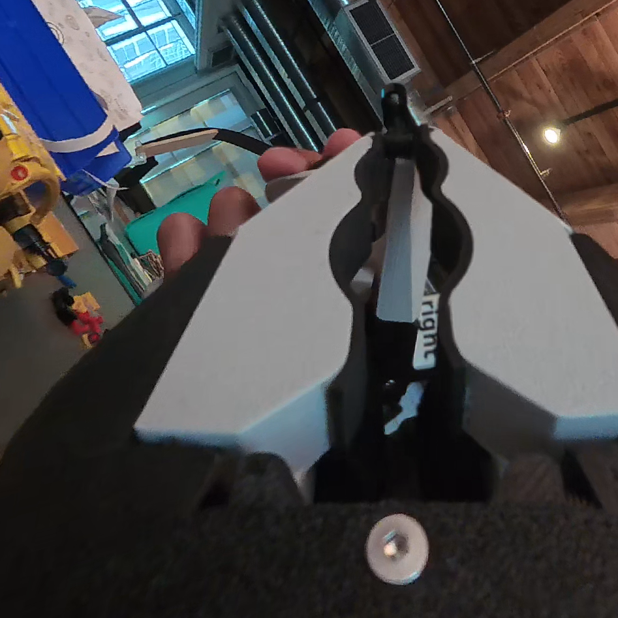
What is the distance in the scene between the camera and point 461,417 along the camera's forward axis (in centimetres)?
8.2

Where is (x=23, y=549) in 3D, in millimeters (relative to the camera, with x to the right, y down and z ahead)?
(-27, 22, 67)

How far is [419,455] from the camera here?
23.1 cm

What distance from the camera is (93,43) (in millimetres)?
672

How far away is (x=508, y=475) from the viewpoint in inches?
2.43

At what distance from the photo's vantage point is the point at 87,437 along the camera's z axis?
7.5 centimetres

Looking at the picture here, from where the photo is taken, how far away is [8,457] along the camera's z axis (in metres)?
0.075

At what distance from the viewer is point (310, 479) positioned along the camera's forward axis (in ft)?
0.327

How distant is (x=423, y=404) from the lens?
0.252m

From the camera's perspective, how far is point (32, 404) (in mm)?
297
